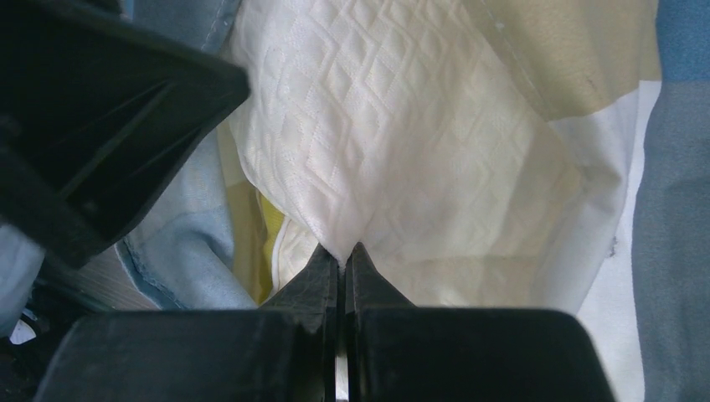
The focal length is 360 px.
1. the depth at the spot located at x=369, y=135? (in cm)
The spot located at x=369, y=135 sits 13.2 cm from the camera.
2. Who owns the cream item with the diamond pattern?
Can't tell from the photo
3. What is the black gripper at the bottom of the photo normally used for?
Grasping and holding objects
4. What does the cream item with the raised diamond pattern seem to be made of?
Quilted or textured fabric
